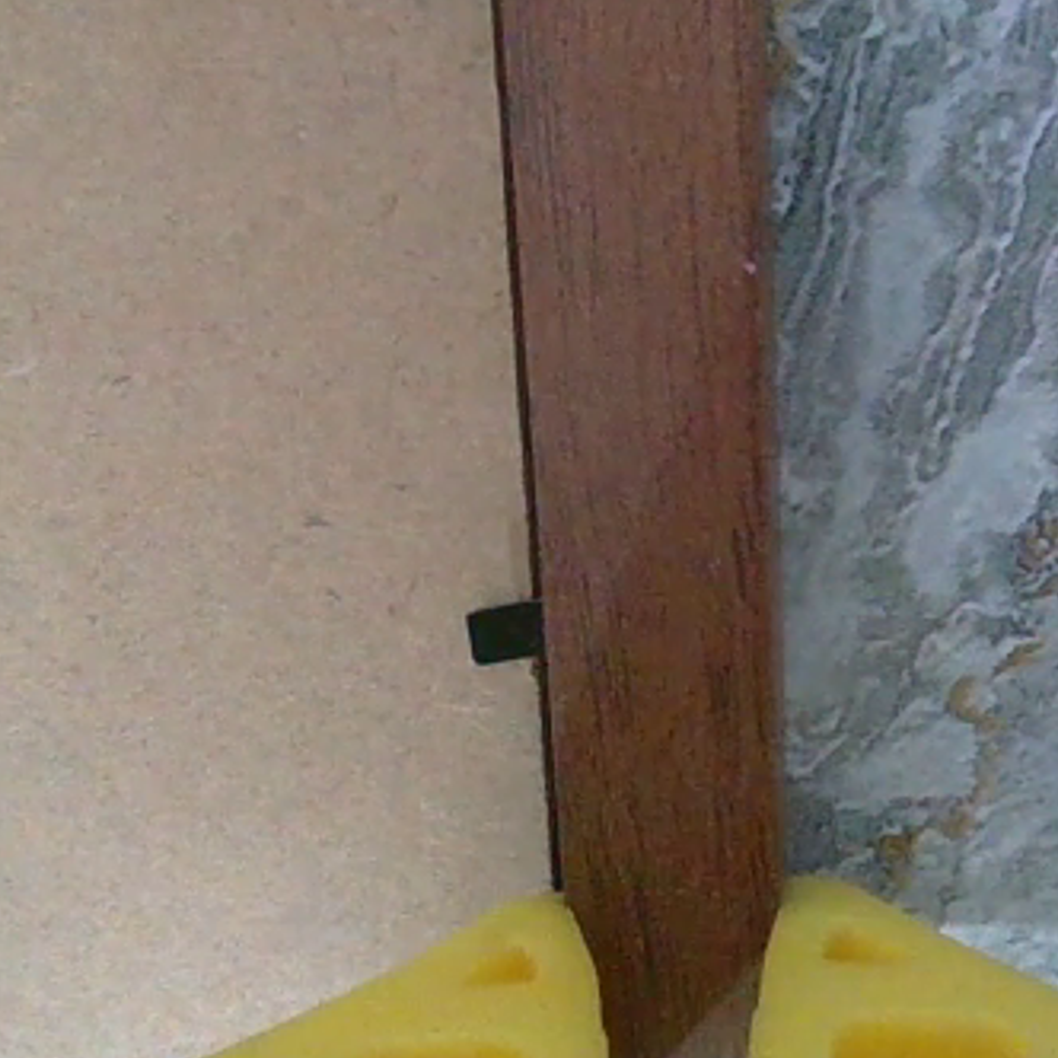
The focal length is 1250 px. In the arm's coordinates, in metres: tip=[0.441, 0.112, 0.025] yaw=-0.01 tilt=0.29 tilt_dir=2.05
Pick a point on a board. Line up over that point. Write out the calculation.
Board: pixel (52, 521)
Going straight down, the gripper lands at: (677, 950)
Offset right in the picture ≈ -0.052 m
Offset up in the picture ≈ 0.031 m
Picture right, in the arm's axes = (cos(yaw), sin(yaw)) = (cos(-0.01), sin(-0.01)) = (1.000, -0.010)
Picture up, in the arm's axes = (-sin(yaw), cos(yaw)) = (0.010, 1.000)
Move = offset right × picture right + offset up × picture up = -0.052 × (1.000, -0.010) + 0.031 × (0.010, 1.000) = (-0.052, 0.032) m
New position = tip + move = (0.441, 0.112) + (-0.052, 0.032) = (0.389, 0.144) m
Distance to move = √((-0.052)² + 0.032²) = 0.061 m
Lined up already (within 0.02 m)? 0.061 ≥ 0.02, so no
